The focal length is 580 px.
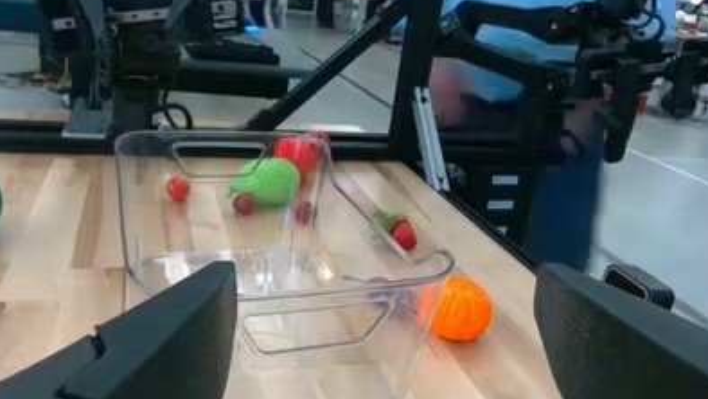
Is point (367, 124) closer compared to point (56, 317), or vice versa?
point (56, 317)

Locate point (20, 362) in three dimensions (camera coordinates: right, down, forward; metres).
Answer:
(-0.169, 0.083, 0.290)

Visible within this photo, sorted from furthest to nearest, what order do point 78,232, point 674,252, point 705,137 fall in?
point 705,137 → point 674,252 → point 78,232

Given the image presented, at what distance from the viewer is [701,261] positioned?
2.217 m

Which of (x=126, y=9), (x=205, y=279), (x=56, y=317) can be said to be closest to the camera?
(x=205, y=279)

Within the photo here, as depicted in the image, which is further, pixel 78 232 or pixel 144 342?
pixel 78 232

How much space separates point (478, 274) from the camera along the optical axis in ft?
1.443

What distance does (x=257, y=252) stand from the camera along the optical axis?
41.5 centimetres

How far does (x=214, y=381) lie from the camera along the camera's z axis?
0.091m

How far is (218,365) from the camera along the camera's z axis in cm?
9.3

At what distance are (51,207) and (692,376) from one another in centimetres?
44.1

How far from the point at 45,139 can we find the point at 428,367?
390 millimetres

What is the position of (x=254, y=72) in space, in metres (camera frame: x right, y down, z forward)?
(-0.129, -0.163, 0.740)

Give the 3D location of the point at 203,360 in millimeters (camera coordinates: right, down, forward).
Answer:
(-22, 24, 86)

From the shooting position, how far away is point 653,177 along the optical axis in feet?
9.666

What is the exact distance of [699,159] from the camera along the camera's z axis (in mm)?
3351

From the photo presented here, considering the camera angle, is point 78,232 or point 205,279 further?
point 78,232

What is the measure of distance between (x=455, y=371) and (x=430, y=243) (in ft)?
0.474

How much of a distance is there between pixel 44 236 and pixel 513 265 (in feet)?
1.128

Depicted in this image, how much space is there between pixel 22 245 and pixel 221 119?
1.078 ft

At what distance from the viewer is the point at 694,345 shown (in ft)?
0.243

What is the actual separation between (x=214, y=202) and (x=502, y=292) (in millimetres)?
232

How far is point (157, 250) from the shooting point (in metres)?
0.397
